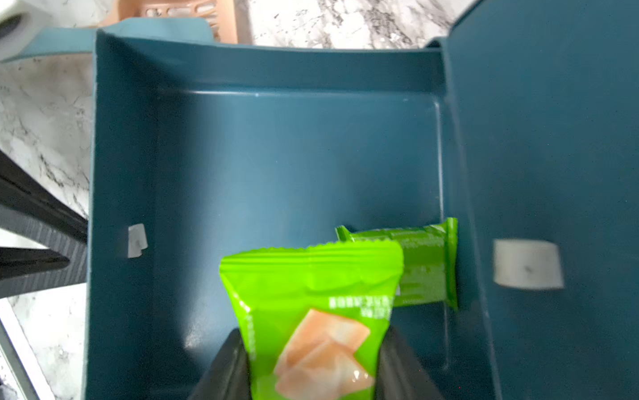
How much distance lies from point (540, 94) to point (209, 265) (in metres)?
0.180

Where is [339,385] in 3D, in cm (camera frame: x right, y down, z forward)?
(0.4, 4.1, 7.5)

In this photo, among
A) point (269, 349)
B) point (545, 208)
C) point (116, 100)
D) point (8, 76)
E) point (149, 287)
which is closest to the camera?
point (269, 349)

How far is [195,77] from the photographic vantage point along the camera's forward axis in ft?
0.567

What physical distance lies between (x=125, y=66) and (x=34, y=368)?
24.4cm

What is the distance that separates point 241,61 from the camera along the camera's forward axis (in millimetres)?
159

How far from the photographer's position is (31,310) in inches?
9.17

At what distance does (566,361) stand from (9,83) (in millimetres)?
388

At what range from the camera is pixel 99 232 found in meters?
0.129

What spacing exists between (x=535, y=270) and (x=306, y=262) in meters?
0.075

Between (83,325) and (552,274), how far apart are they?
1.016ft

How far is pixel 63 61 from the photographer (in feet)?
0.781

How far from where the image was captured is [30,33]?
0.344ft

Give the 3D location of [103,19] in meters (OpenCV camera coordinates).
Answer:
(-0.192, -0.149, 0.244)

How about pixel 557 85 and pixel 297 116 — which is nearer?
pixel 557 85

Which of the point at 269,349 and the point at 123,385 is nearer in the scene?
the point at 269,349

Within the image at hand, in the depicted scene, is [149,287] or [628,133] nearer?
[628,133]

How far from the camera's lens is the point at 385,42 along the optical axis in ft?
0.965

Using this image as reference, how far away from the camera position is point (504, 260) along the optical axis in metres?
0.101

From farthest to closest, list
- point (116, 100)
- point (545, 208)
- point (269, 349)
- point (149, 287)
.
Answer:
1. point (149, 287)
2. point (116, 100)
3. point (545, 208)
4. point (269, 349)

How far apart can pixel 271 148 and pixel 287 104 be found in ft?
0.098

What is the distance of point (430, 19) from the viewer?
0.303 m

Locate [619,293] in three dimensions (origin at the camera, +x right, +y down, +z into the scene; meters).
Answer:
(0.079, 0.023, 0.085)
